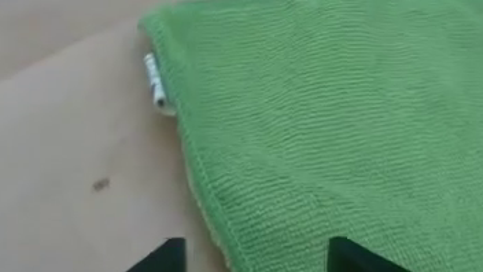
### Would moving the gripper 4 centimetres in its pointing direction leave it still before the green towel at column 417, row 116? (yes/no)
Yes

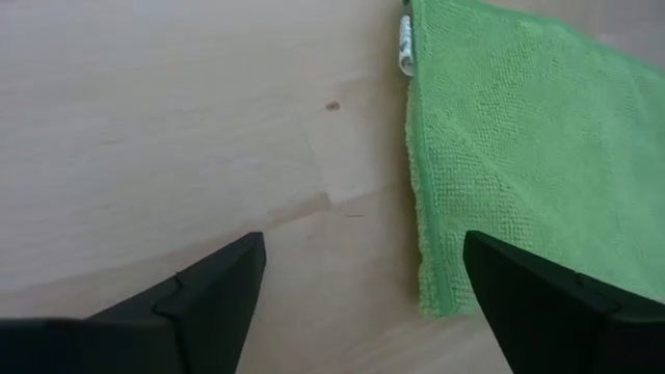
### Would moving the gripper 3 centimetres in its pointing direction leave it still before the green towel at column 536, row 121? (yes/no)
Yes

